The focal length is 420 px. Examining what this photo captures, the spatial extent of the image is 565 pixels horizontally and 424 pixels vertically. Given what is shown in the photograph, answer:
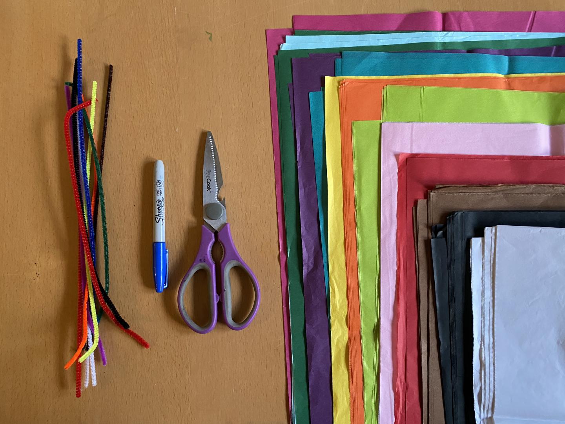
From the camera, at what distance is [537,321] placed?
498 millimetres

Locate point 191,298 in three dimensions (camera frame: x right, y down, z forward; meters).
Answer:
(-0.12, 0.11, 0.55)

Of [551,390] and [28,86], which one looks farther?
[28,86]

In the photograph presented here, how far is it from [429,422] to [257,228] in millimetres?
323

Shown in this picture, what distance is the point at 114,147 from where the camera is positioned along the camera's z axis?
57 cm

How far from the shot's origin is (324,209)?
55 centimetres

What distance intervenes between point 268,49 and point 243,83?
6 cm

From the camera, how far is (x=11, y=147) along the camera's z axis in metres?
0.57

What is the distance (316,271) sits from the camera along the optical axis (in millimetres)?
550

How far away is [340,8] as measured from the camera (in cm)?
59

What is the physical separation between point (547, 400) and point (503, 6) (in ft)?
1.69

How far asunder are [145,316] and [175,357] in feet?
0.22

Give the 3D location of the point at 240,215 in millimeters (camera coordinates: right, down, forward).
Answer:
(-56, 4, 562)

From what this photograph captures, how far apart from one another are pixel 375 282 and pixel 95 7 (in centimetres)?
54

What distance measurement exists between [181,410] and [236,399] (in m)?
0.07

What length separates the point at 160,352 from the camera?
0.56 meters

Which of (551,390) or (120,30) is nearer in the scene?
(551,390)

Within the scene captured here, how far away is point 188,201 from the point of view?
1.85 ft

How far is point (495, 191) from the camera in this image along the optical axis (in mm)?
519

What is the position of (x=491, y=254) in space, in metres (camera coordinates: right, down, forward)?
(0.25, 0.05, 0.51)
